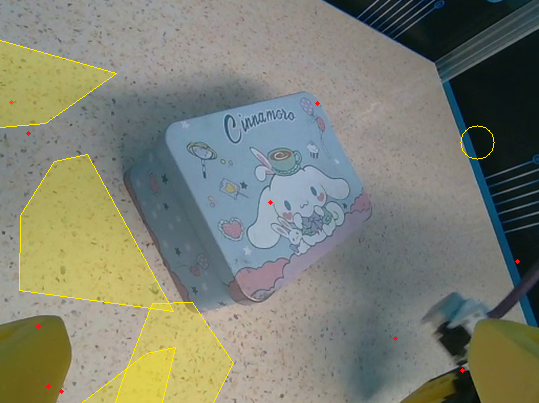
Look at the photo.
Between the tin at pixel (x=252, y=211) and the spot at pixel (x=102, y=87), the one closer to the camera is the tin at pixel (x=252, y=211).
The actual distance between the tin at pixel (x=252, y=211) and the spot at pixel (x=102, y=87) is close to 6.5 inches.
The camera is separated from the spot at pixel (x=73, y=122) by 11.7 inches.
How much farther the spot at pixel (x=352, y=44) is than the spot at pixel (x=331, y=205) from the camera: 11.6 inches.
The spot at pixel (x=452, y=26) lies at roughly 30.3 inches from the camera.
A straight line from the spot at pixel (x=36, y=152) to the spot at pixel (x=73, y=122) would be 1.5 inches long.
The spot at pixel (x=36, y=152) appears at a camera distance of 10.8 inches.
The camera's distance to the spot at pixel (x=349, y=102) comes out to 22.1 inches.
